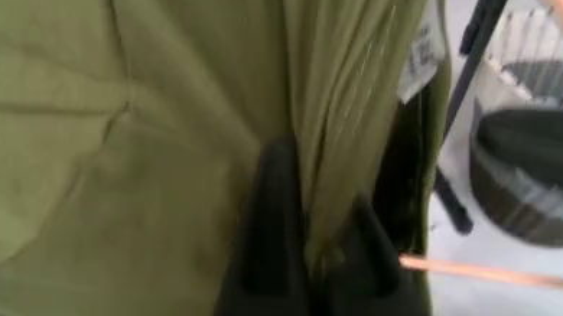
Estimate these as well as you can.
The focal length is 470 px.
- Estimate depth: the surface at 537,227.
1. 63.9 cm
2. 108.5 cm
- 2.
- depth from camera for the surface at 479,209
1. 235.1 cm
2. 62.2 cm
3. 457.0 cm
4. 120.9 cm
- 4.
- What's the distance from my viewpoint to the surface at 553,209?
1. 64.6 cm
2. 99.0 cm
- 2.
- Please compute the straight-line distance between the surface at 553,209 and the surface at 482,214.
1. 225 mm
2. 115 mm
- 1.
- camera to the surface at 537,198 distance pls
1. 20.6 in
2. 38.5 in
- 2.
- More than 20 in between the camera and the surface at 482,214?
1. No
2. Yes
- 2.
